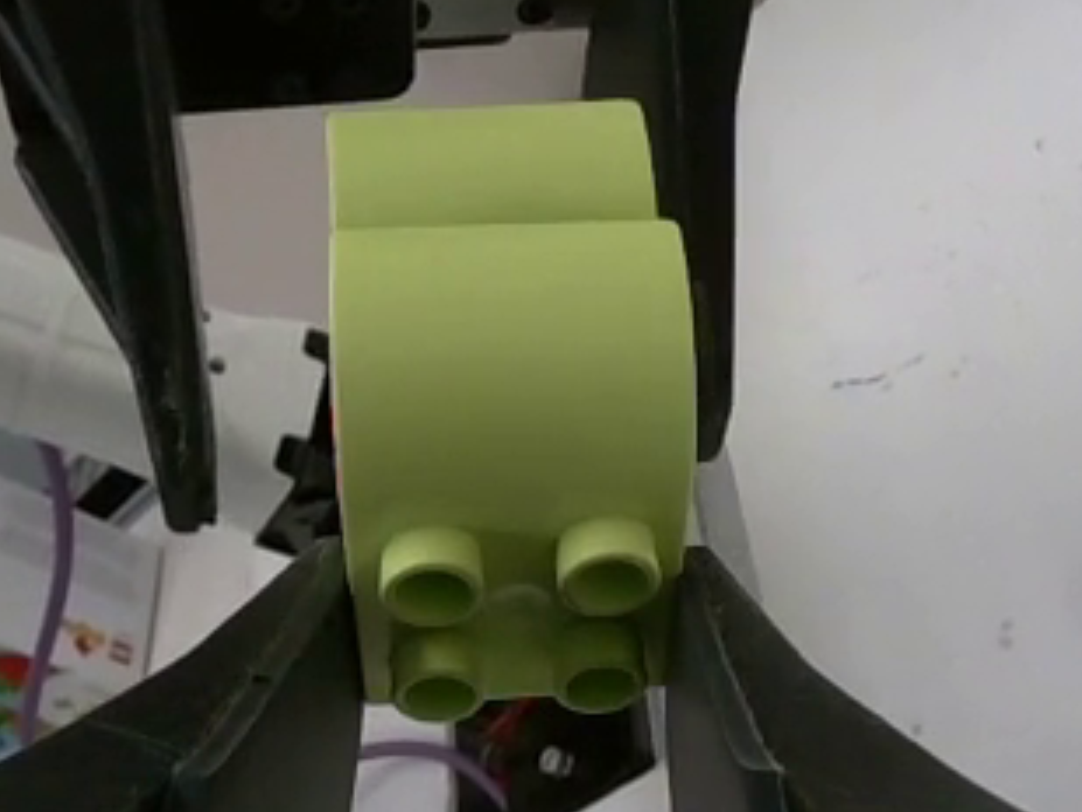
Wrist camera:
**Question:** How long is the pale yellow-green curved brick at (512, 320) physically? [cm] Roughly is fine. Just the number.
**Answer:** 6

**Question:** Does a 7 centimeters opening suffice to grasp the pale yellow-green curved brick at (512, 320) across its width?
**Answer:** yes

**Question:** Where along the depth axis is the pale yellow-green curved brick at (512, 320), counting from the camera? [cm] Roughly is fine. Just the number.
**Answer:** 12

